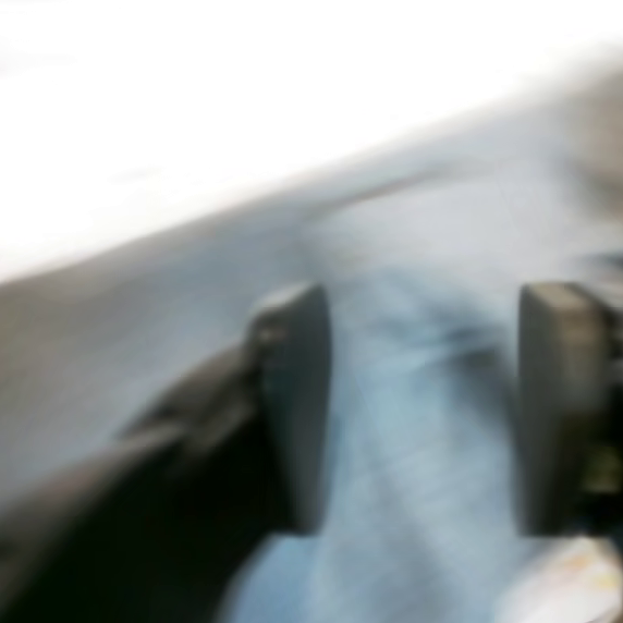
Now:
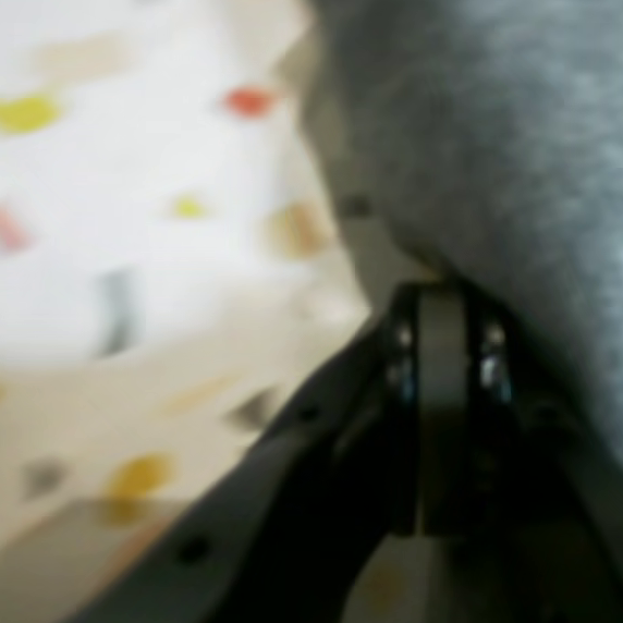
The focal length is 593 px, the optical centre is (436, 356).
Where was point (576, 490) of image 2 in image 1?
on the gripper
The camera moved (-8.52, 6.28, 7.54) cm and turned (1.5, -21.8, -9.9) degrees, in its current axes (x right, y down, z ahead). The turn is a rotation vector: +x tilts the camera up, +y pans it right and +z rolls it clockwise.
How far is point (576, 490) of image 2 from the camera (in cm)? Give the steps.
Same point in image 1: it moves with the camera, so can't triangulate
Estimated depth ≈ 7.5 cm
